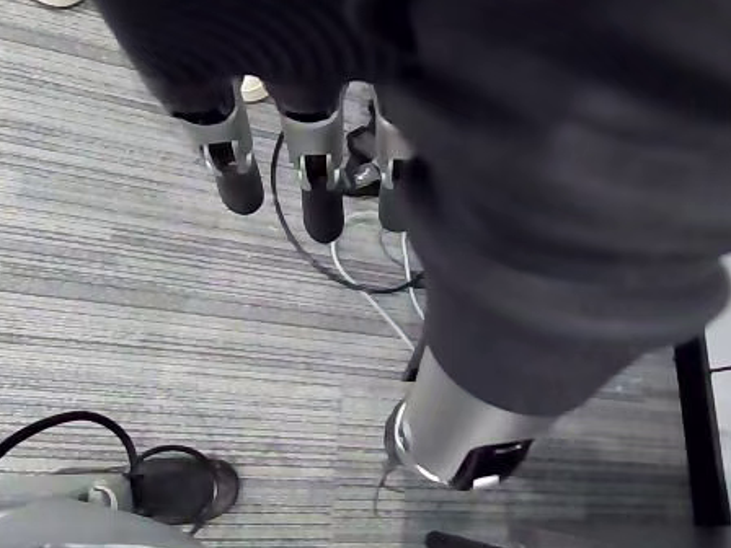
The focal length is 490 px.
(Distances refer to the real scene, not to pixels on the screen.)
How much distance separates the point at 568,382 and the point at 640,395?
920 mm

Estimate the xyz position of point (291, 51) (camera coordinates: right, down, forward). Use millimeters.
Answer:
(-11, -34, 77)

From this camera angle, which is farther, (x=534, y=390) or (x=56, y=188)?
(x=56, y=188)

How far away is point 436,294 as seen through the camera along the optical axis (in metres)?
0.083

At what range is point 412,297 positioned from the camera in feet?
2.518

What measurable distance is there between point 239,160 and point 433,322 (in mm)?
91

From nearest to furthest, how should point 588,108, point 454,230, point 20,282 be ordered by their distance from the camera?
1. point 588,108
2. point 454,230
3. point 20,282

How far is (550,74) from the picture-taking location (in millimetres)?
53

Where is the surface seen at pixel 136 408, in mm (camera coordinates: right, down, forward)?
(-282, 166, 610)

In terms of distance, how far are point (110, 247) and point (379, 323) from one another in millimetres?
378

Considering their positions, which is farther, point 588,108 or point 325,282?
point 325,282

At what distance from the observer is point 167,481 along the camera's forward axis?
58.4 cm

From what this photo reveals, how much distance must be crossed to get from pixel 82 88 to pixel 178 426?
47.5cm

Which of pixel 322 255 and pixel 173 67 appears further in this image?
pixel 322 255

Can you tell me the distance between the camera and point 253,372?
66.5 centimetres

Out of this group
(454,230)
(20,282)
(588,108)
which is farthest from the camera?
(20,282)

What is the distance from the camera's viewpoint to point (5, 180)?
0.637m

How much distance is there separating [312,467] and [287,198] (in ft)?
1.272

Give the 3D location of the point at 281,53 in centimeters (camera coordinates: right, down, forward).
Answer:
(-1.3, -3.4, 7.8)

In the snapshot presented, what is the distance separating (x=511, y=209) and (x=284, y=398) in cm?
64.3

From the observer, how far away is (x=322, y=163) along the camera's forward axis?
159 mm

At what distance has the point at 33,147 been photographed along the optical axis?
0.657 m

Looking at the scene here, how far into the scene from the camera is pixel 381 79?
0.068 meters
